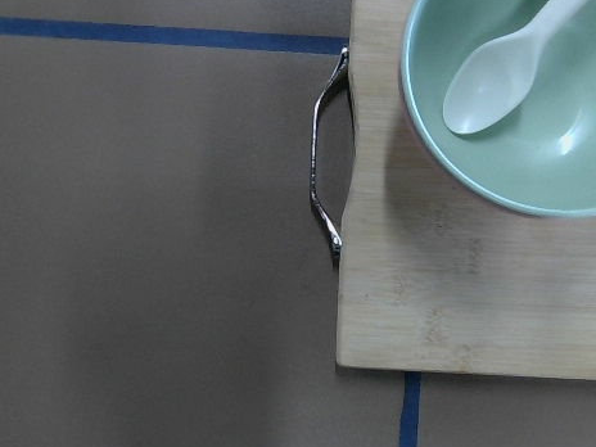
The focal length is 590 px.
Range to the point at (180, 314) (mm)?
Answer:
338 millimeters
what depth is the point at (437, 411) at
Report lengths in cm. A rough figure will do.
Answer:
33 centimeters
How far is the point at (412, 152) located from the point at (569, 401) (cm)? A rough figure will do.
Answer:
16 centimeters
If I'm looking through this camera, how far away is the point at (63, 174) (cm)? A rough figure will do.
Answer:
34 centimeters
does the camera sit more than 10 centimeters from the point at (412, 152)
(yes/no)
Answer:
yes
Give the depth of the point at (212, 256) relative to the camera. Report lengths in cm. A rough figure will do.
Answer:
34 centimeters
